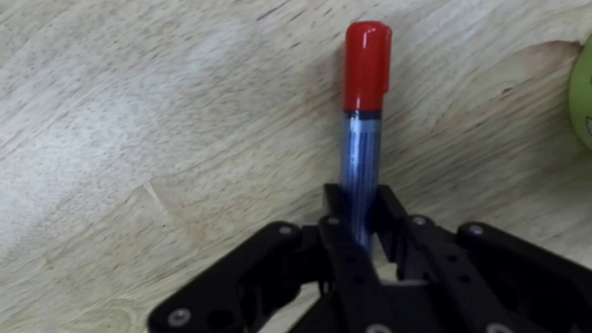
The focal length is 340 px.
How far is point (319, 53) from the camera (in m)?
0.165
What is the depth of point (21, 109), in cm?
17.9
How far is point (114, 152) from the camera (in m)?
0.184
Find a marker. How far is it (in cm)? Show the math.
Position in the image: (368, 33)
Edges: (342, 135), (380, 138)
Span in pixels = √((380 − 342)² + (138 − 135)²) = 38 px
Actual span ≈ 1.7 cm
Distance from the camera = focal length × actual span / span in pixels = 340 × 1.7 / 38 = 15.2 cm
